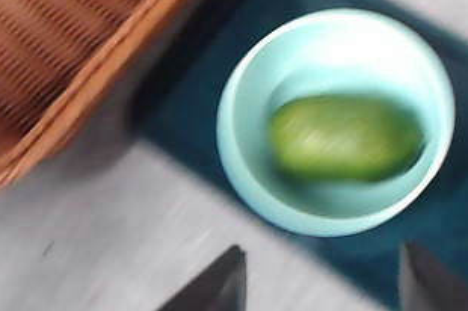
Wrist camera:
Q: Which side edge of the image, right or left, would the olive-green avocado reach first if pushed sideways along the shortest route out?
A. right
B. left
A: A. right
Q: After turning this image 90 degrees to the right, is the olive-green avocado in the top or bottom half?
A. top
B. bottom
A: B. bottom
